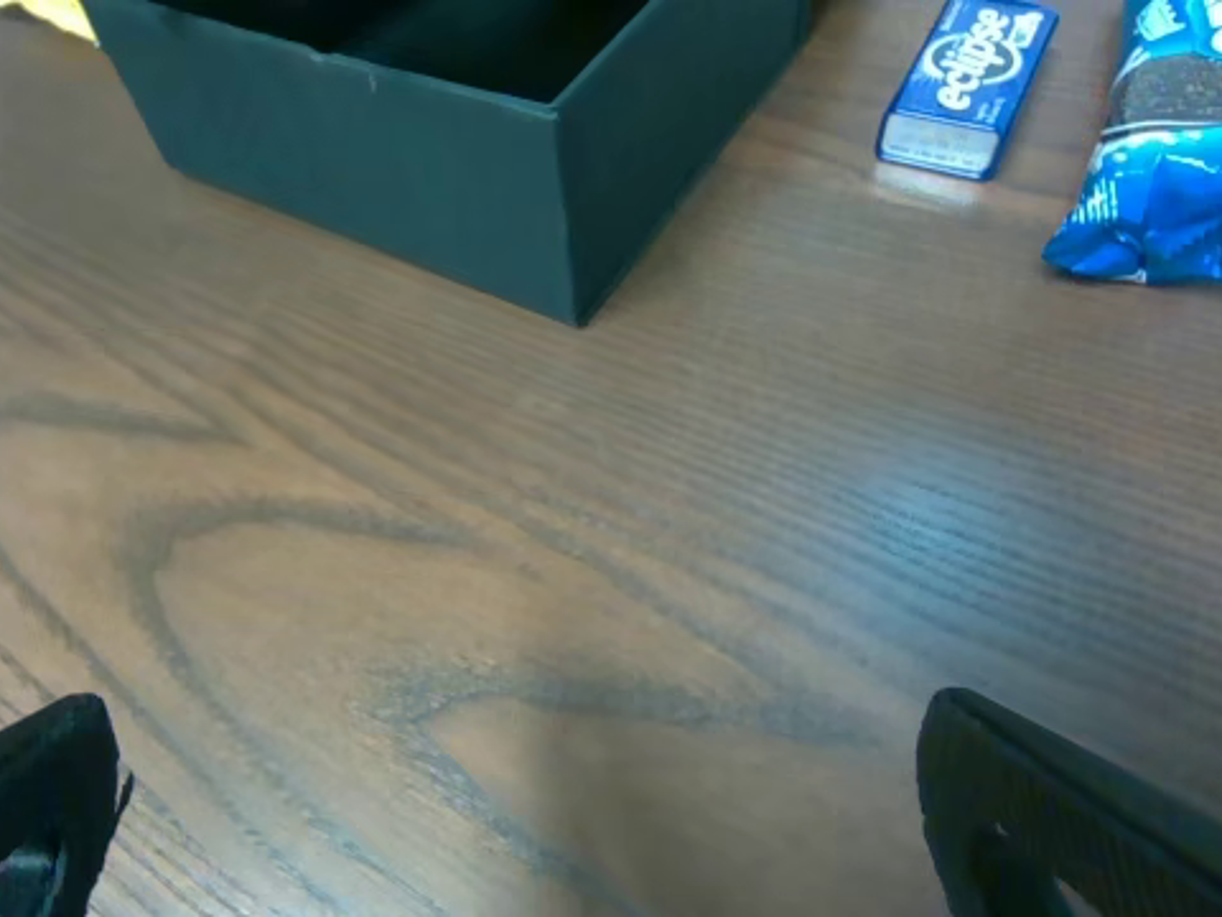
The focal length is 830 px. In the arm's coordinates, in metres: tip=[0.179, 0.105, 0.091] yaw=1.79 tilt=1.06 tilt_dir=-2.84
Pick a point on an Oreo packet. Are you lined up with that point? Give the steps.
Oreo packet: at (1177, 220)
Where the gripper would land if lowered vertically: (574, 895)
Offset right in the image ~ 0.174 m
Offset up in the image ~ 0.156 m
Image right, in the arm's axes = (cos(yaw), sin(yaw)) = (cos(1.79), sin(1.79)) = (-0.217, 0.976)
Image up, in the arm's axes = (-sin(yaw), cos(yaw)) = (-0.976, -0.217)
Move = offset right * image right + offset up * image up = 0.174 * (-0.217, 0.976) + 0.156 * (-0.976, -0.217) = (-0.190, 0.136) m
New position = tip + move = (0.179, 0.105) + (-0.190, 0.136) = (-0.011, 0.241) m
Distance to move = sqrt((-0.190)**2 + 0.136**2) = 0.234 m
Lined up (within 0.02 m)? 0.234 >= 0.02, so no
